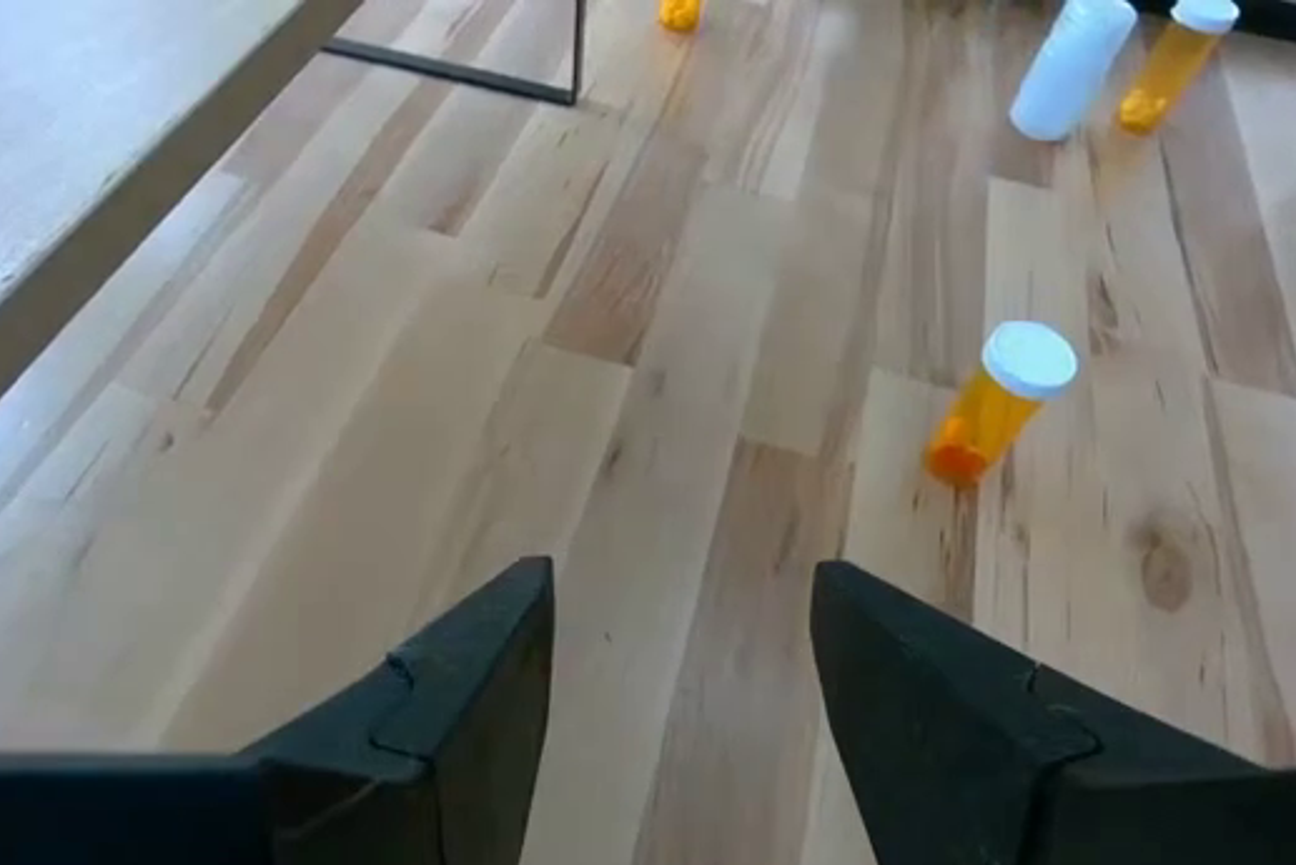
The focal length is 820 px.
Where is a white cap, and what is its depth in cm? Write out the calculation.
Position in the image: (1029, 359)
Opposite edges: (988, 338), (1071, 380)
Size in pixels = √((1071 − 988)² + (380 − 338)²) = 93 px
True size ≈ 2.7 cm
Distance from the camera = focal length × true size ÷ size in pixels = 820 × 2.7 ÷ 93 = 23.8 cm
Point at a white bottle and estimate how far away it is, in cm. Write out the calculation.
Position in the image: (1066, 101)
Opposite edges: (1041, 50), (1101, 81)
Size in pixels = √((1101 − 1041)² + (81 − 50)²) = 68 px
True size ≈ 3.2 cm
Distance from the camera = focal length × true size ÷ size in pixels = 820 × 3.2 ÷ 68 = 38.6 cm
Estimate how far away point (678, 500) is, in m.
0.280
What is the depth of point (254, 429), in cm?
28.4
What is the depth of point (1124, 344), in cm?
33.5
